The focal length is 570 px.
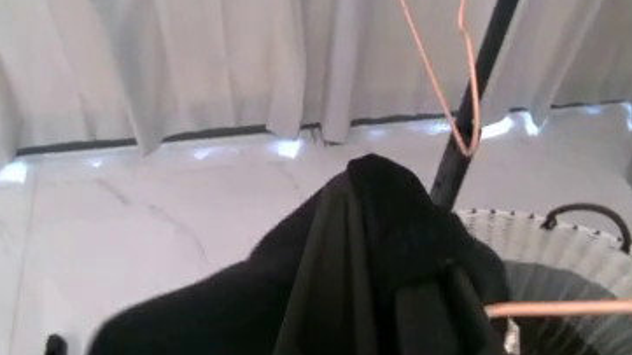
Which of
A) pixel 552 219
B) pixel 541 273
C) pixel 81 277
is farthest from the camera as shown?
pixel 81 277

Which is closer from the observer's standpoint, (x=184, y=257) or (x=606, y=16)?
(x=184, y=257)

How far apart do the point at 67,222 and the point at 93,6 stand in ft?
1.80

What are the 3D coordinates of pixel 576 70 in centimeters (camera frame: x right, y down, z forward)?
(81.2, -33.1, 177.8)

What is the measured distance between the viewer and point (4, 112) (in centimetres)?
149.6

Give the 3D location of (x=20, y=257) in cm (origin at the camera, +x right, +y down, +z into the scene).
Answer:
(-72.8, 19.9, 139.1)

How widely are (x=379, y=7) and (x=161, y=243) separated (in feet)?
2.69

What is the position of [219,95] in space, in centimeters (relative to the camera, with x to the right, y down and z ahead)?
(-27.3, -23.3, 163.7)

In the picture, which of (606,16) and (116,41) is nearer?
(116,41)

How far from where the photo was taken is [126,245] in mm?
1438

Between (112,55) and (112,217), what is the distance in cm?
41.7

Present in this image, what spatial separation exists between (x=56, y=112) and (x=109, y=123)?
0.14 metres

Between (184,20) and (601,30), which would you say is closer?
(184,20)

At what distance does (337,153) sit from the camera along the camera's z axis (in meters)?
1.71

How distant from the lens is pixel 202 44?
4.944ft

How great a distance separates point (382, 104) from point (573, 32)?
560 mm

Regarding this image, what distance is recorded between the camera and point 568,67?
5.340 ft

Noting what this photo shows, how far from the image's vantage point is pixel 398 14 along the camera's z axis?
1.50 metres

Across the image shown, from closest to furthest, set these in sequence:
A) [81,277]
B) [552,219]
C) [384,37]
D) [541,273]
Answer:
[552,219]
[541,273]
[81,277]
[384,37]

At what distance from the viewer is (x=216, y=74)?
1582mm

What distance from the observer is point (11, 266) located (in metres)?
1.37

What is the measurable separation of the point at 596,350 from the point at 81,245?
1208mm

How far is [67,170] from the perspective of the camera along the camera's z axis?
1585 mm
